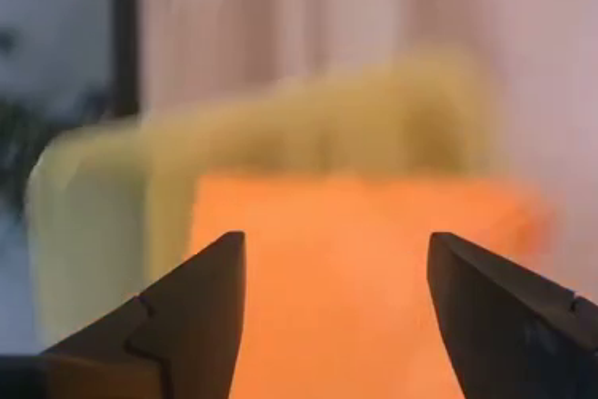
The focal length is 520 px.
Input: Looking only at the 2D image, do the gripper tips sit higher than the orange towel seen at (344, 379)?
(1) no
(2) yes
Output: 2
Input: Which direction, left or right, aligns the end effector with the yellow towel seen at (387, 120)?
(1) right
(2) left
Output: 1
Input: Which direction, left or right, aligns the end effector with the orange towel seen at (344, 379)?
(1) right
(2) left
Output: 1
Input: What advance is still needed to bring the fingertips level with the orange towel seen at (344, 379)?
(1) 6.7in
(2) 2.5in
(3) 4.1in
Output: 2
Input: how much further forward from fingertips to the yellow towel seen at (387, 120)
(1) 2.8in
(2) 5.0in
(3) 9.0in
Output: 2
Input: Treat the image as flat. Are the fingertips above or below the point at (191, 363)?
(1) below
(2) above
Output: 2
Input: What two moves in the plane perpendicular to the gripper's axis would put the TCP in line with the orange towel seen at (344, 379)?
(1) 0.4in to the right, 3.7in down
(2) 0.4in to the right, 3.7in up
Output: 1
